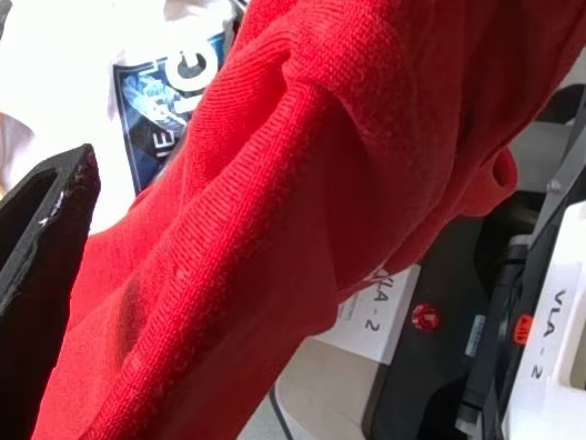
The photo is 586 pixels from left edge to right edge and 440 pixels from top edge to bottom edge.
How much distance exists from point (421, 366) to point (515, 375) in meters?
0.212

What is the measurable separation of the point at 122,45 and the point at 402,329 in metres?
0.370

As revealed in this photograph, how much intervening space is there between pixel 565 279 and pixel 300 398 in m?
0.301

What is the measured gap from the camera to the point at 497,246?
0.712 metres

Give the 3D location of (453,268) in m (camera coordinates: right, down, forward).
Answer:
(0.159, 0.048, 0.713)

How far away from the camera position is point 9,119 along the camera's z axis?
62.7cm

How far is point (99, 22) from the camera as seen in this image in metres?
0.619

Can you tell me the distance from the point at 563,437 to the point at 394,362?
0.298 metres

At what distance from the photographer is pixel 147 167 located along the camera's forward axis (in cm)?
60.6

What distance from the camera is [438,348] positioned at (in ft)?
2.313

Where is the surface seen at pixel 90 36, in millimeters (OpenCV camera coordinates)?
(-175, -159, 619)

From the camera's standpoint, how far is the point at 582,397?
0.401 meters

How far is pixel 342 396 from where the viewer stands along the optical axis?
68.8 cm

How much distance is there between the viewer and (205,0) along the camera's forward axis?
629mm

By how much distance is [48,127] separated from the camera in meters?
0.635

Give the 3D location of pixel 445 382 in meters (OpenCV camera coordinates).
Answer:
(0.148, 0.158, 0.704)
